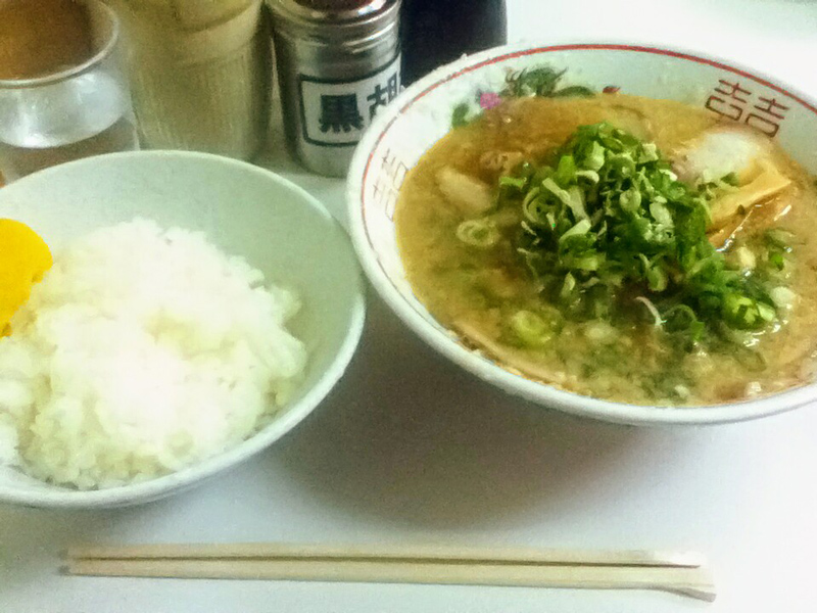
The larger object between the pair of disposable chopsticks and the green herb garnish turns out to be the pair of disposable chopsticks.
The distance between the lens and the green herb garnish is 39 centimetres.
